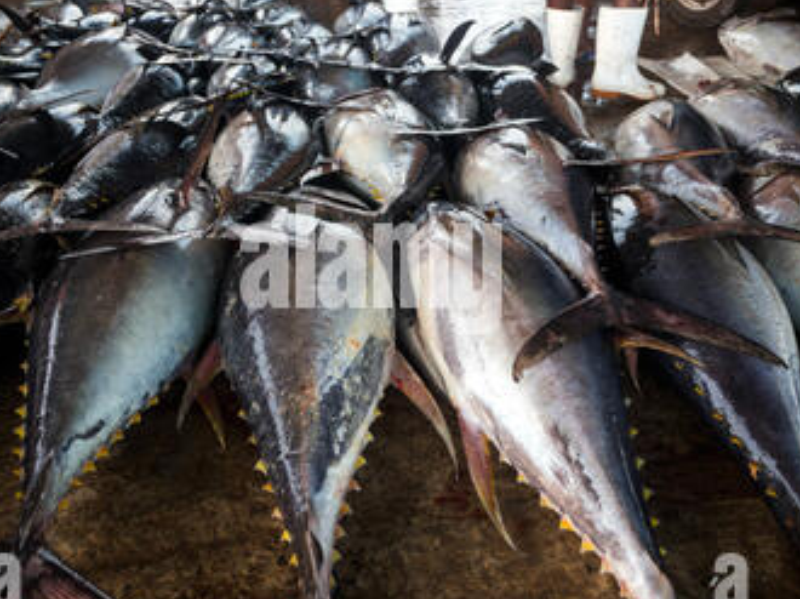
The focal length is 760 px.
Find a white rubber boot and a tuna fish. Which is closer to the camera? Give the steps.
White rubber boot: pixel (621, 56), depth ~ 302.1 cm
Tuna fish: pixel (747, 386), depth ~ 130.5 cm
Depths: 130.5 < 302.1
Closer: tuna fish
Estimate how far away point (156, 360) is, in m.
1.43
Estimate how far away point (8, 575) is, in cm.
116.1
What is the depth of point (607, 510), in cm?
114.9
